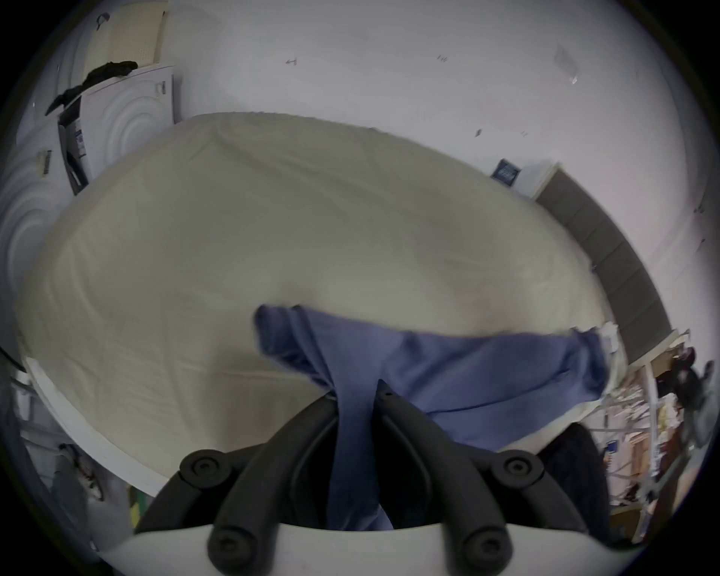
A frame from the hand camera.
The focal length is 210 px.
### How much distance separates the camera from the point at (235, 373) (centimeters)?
About 15.7 centimeters from the camera.

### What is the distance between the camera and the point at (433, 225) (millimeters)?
About 370 millimeters.

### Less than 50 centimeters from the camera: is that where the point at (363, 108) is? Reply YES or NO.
NO.

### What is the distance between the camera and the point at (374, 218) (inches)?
Roughly 13.0 inches.

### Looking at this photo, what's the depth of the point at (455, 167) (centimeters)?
It's 72.6 centimeters away.

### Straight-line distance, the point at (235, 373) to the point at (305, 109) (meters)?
The distance is about 1.095 meters.

